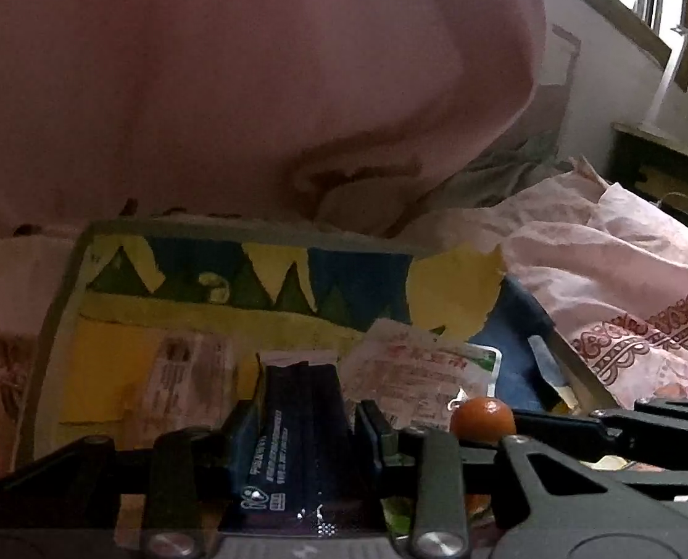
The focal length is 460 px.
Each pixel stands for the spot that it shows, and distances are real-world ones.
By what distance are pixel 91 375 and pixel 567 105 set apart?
3.162 ft

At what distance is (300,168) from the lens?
58.5 cm

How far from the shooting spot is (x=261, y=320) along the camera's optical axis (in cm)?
31.5

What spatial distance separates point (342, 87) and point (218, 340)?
0.395 meters

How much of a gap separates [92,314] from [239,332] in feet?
0.323

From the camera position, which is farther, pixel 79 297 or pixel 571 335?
pixel 571 335

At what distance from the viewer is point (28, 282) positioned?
25.7 cm

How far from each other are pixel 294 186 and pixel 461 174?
0.269 m

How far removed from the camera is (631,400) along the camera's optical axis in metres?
0.327

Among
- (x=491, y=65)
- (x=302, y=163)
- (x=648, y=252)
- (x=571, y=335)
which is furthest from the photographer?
(x=302, y=163)

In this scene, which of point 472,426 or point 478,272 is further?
point 478,272

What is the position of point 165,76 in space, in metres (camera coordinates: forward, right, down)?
(0.460, -0.199, -0.236)

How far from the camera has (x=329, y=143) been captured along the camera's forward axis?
56.1 centimetres

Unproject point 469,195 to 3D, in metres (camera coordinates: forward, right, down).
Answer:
(0.688, 0.196, -0.131)

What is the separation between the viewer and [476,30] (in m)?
0.483

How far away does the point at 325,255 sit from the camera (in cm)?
38.5

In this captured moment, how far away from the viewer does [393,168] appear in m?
0.550

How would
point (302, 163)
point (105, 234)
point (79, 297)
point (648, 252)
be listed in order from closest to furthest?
point (79, 297) < point (105, 234) < point (648, 252) < point (302, 163)

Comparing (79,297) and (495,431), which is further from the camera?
(79,297)

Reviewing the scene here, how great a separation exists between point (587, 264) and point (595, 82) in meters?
0.642

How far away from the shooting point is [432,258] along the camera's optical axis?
1.366ft

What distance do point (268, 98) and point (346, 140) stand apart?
0.367 feet

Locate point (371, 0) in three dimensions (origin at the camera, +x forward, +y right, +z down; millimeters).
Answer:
(466, 38, -327)
